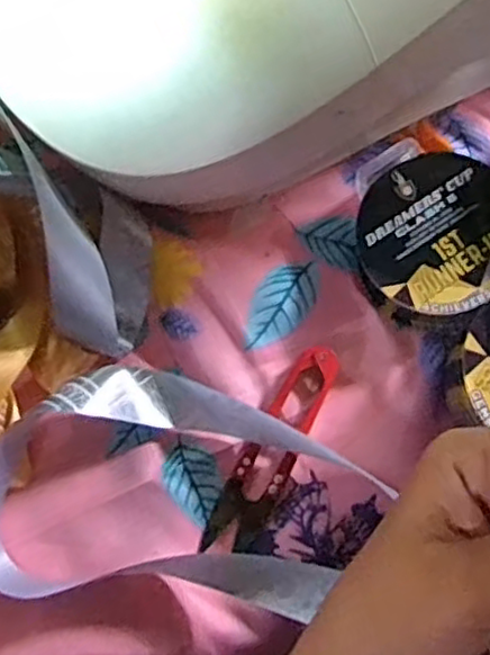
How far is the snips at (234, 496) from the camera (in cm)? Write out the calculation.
Edges: (324, 346), (223, 550)
Physical size ≈ 10.2 cm
Apparent size = sqrt((324 - 223)^2 + (550 - 346)^2) = 228 px
Focal length ≈ 740 px
Depth = focal length * physical size / apparent size = 740 * 10.2 / 228 = 33.1 cm
